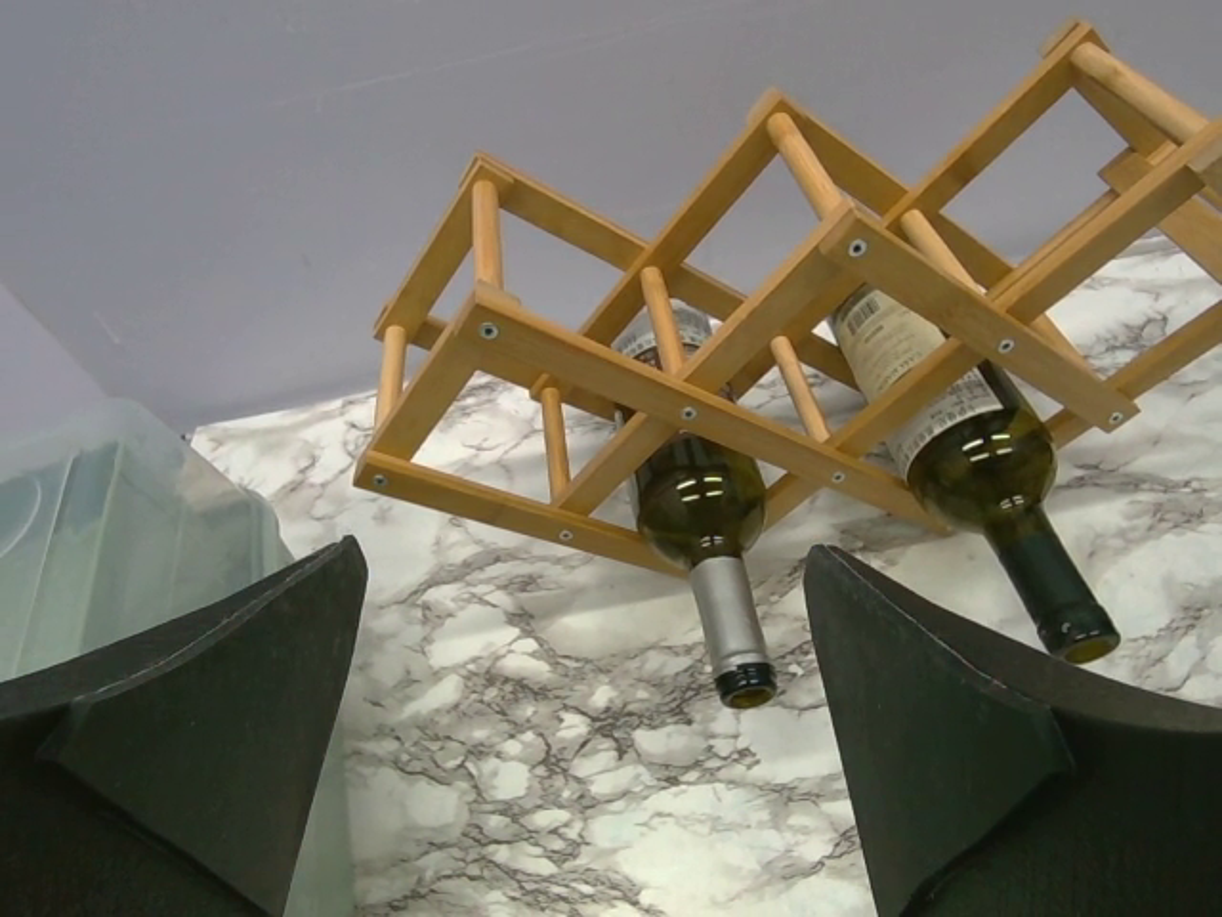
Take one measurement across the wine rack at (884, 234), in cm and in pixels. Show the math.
Physical size ≈ 19.4 cm
Opposite edges: (747, 118), (830, 485)
Size in pixels = √((830 − 747)² + (485 − 118)²) = 376 px
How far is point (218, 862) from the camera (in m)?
0.10
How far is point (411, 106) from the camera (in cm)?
49.4
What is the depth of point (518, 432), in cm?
58.9
